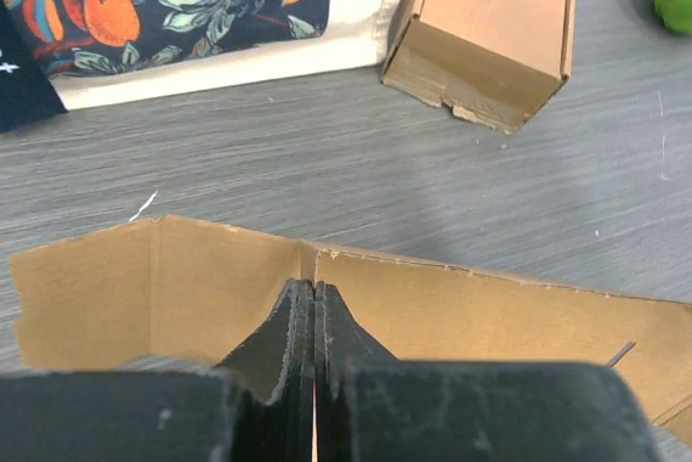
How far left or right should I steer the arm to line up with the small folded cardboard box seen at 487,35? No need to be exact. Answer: 11 cm right to line up with the small folded cardboard box seen at 487,35.
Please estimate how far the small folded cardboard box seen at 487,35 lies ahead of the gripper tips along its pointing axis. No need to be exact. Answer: 21 cm ahead.
